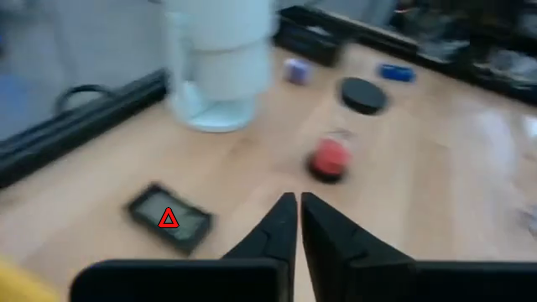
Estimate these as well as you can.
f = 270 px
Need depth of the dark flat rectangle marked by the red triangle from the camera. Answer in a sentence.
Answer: The camera is 20.2cm from the dark flat rectangle marked by the red triangle.
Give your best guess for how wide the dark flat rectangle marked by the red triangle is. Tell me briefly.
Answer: 3.1cm wide.
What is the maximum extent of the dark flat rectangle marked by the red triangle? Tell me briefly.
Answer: 6.0cm, roughly.
